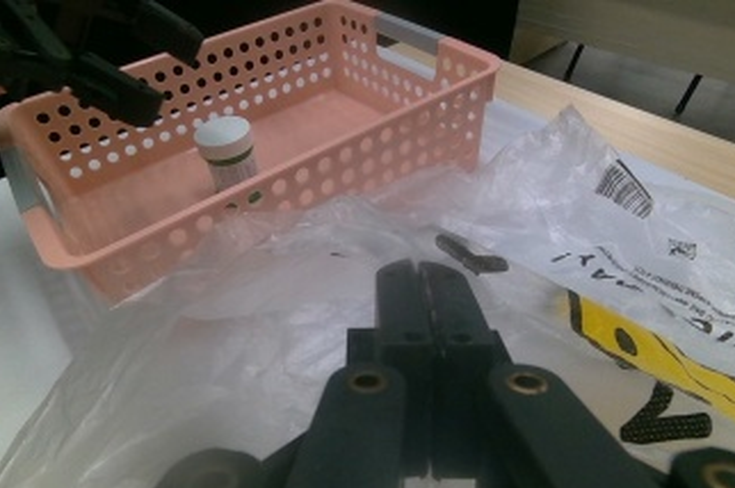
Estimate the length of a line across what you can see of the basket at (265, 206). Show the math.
True size: about 29.6 cm
Edges: (23, 216), (495, 59)
Apparent size = sqrt((495 - 23)^2 + (216 - 59)^2) = 497 px
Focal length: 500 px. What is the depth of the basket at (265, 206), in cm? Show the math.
Distance = focal length * true size / apparent size = 500 * 29.6 / 497 = 29.8 cm
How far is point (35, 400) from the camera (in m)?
0.276
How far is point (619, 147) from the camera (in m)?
0.403
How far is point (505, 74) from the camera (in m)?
0.506
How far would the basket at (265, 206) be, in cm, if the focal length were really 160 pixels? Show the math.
Distance = focal length * true size / apparent size = 160 * 29.6 / 497 = 9.5 cm
